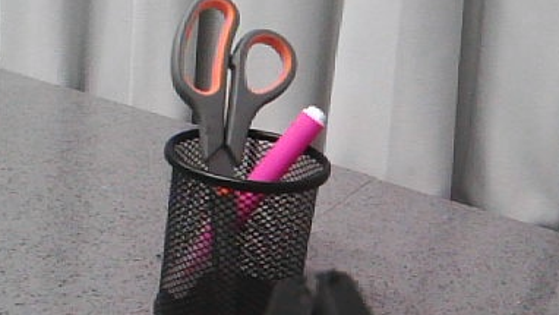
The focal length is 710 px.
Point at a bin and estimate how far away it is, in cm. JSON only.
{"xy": [234, 239], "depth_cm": 35.7}
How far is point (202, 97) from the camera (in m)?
0.411
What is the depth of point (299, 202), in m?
0.366
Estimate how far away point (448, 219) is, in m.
0.604
